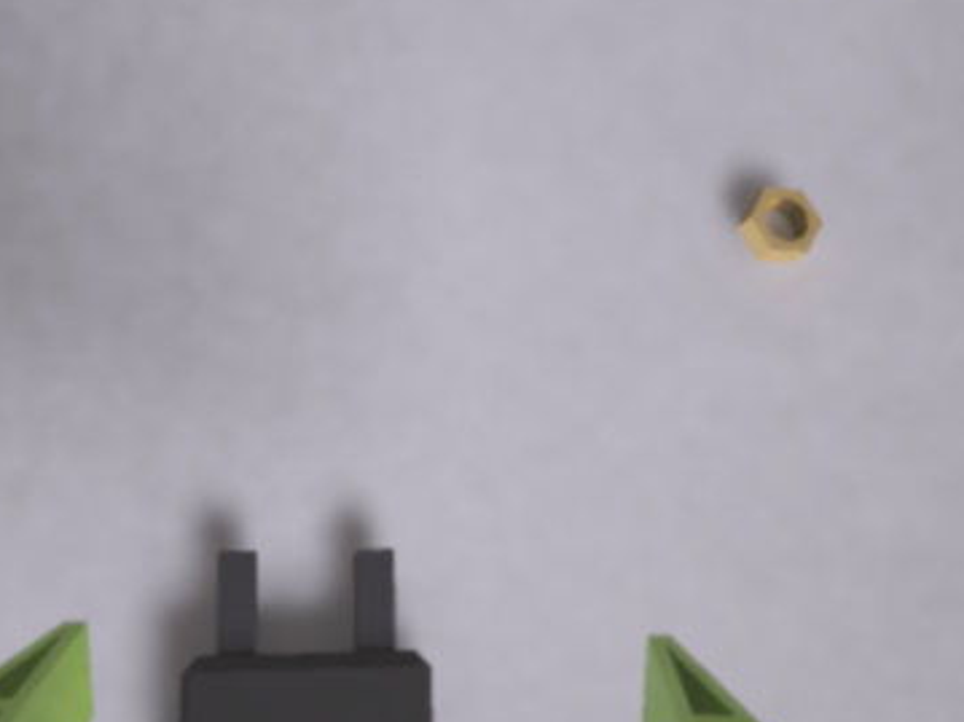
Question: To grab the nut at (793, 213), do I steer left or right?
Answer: right

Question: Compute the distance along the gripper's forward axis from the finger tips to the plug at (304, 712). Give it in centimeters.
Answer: 3.8 centimeters

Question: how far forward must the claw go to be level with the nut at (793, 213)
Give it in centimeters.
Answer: 11.3 centimeters

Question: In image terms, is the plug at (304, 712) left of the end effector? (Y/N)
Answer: Y

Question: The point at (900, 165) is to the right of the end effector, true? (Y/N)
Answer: Y

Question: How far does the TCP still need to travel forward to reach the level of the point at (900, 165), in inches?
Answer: 5.0 inches

